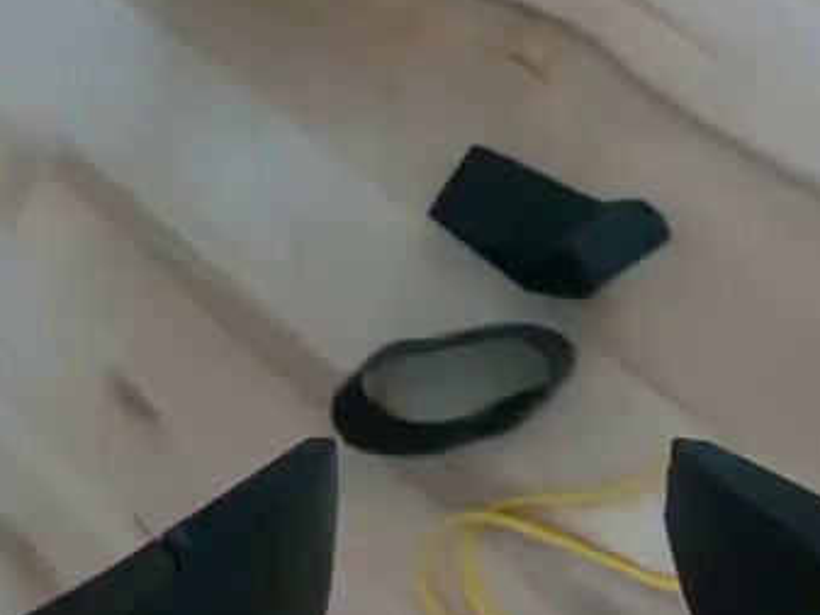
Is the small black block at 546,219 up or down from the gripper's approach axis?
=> up
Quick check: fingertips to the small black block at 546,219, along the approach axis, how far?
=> 7.8 cm
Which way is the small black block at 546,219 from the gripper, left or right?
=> right
